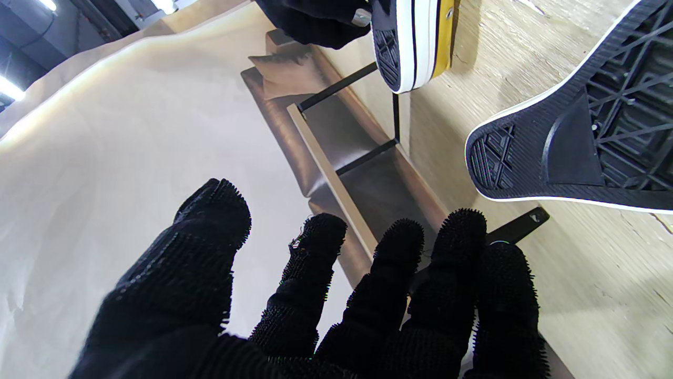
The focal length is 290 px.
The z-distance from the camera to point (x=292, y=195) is 60.7 cm.
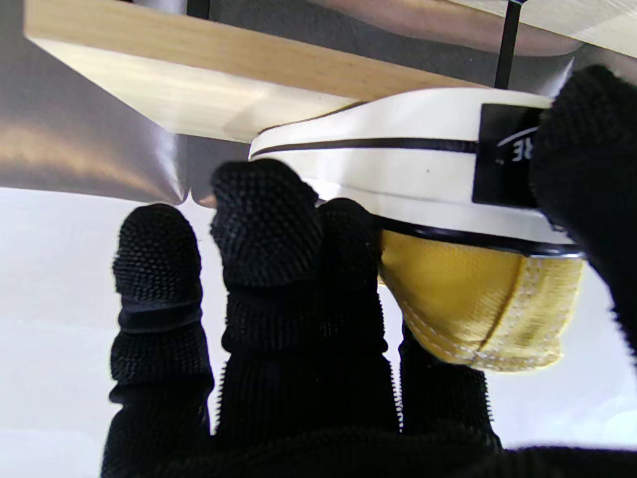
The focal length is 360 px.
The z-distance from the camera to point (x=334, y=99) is 10.1 cm.
